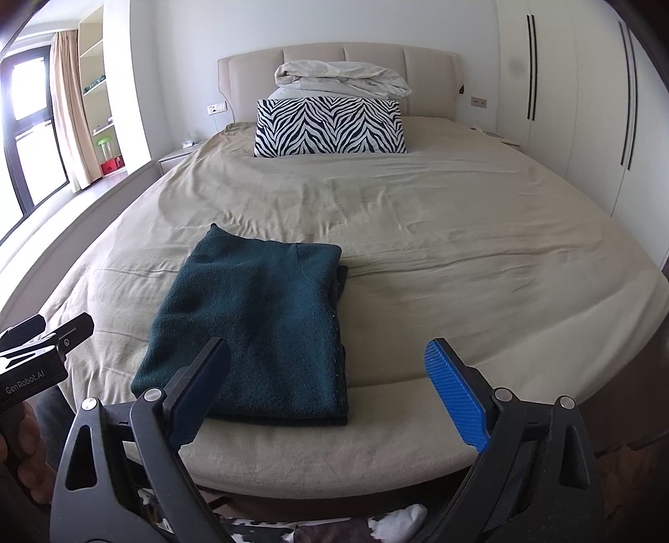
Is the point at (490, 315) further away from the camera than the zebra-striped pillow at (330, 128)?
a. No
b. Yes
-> a
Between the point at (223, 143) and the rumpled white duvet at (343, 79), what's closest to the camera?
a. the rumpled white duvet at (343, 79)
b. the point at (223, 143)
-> a
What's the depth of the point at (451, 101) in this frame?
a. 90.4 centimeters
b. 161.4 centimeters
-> b
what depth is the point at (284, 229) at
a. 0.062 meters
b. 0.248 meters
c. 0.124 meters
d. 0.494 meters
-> d
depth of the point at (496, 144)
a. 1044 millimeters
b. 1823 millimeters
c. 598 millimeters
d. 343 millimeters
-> a
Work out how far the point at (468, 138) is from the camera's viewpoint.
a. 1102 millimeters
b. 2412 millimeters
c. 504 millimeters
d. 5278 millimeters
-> a
